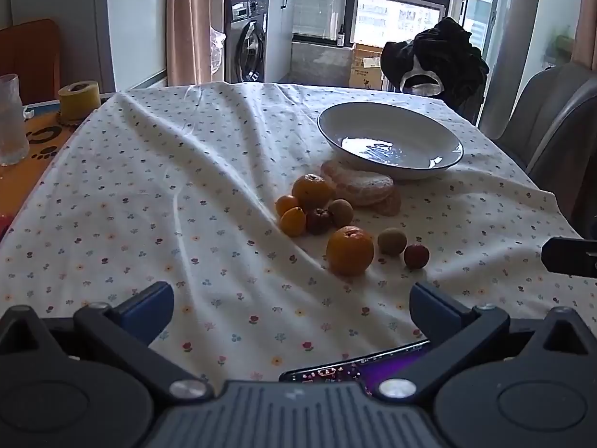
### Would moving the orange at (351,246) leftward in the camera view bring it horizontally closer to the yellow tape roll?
yes

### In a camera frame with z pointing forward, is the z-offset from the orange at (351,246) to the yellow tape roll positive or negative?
positive

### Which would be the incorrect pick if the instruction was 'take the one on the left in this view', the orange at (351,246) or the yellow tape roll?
the orange

